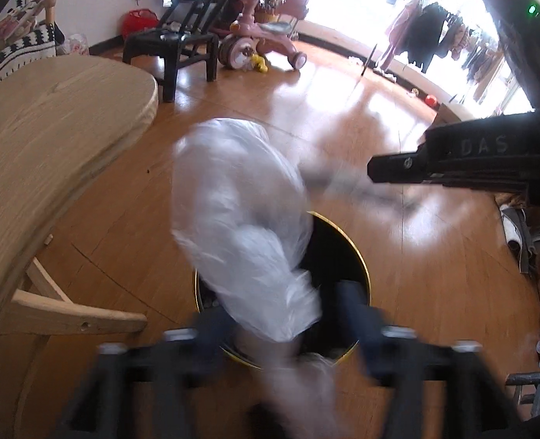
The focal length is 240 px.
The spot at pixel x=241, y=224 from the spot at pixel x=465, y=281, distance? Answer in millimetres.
My estimate is 1065mm.
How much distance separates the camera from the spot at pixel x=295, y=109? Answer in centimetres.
It's 109.8cm away.
